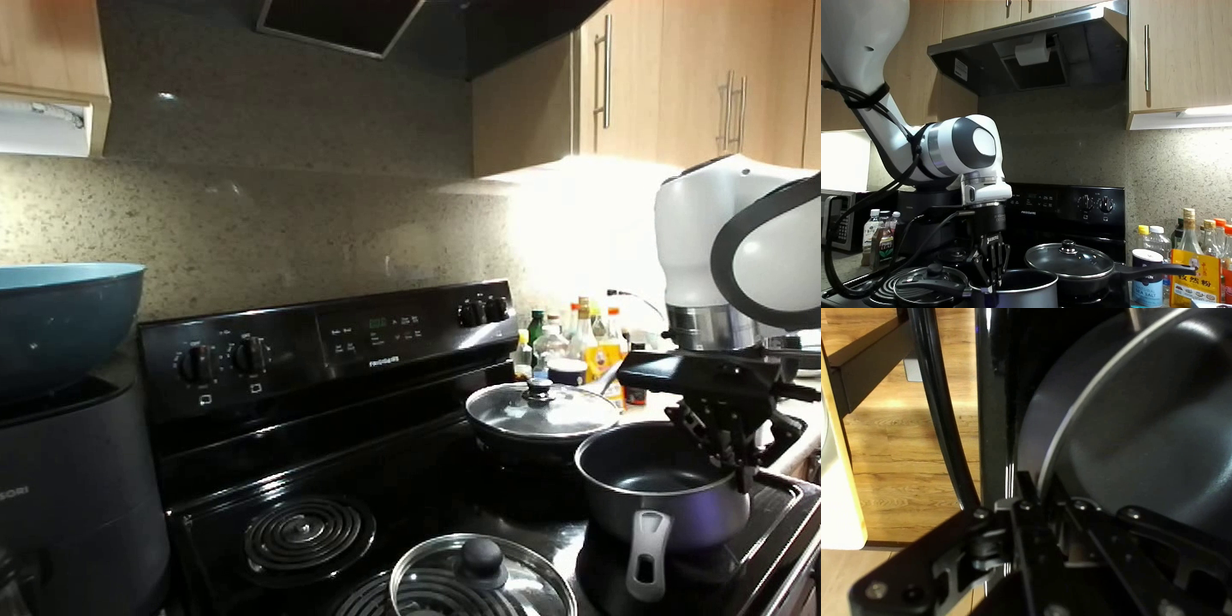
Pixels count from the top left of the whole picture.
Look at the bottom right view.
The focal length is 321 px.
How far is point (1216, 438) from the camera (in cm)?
21.0
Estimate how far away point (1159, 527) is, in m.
0.11
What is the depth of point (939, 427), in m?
0.33
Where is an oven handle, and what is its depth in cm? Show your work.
Location: (941, 397)
Opposite edges: (930, 411), (952, 406)
Span in the image = √((952 - 930)² + (411 - 406)²) = 23 px
True span ≈ 2.3 cm
Depth = focal length × true span / span in the image = 321 × 2.3 / 23 = 32.1 cm
